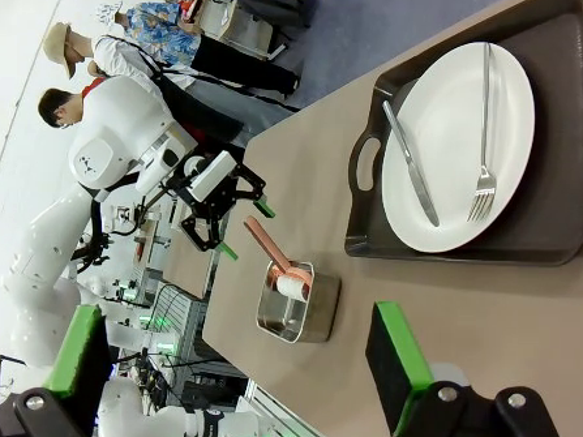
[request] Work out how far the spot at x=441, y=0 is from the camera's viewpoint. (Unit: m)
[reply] 2.107
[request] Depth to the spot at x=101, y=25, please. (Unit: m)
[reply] 4.208
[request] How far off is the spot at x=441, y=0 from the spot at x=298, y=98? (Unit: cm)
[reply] 180.2
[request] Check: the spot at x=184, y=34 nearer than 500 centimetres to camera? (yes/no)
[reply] Yes.
